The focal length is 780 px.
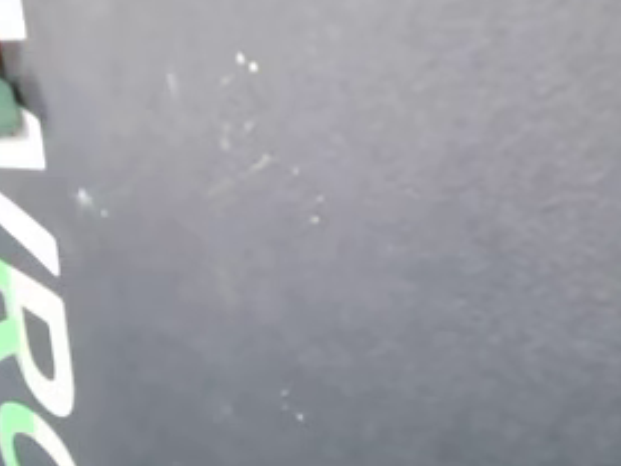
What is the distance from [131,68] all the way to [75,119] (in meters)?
0.018

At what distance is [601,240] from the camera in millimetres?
73

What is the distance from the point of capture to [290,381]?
0.359 feet

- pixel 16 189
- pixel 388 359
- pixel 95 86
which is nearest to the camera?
pixel 388 359

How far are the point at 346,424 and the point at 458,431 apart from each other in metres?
0.018

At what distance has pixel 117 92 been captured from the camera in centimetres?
11.5

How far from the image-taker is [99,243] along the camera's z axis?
131mm

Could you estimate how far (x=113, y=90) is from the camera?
115 millimetres

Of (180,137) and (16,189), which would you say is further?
(16,189)

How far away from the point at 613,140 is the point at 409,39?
2.3 centimetres

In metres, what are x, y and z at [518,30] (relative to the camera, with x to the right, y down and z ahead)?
(0.019, -0.018, 0.072)

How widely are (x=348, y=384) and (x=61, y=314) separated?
0.231 ft

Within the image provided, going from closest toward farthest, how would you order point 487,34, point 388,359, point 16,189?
point 487,34, point 388,359, point 16,189

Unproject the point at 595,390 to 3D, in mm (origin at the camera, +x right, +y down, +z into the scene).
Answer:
(29, 16, 78)

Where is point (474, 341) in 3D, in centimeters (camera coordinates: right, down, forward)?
(1.8, 1.2, 8.6)

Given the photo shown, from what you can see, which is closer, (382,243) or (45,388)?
(382,243)

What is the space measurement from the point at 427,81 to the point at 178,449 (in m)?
0.085

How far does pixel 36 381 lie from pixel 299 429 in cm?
8.0

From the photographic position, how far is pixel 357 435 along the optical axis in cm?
10.3

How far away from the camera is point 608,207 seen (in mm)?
72

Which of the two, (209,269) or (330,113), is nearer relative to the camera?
(330,113)

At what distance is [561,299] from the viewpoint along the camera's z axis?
7.7 cm

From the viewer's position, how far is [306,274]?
101 mm
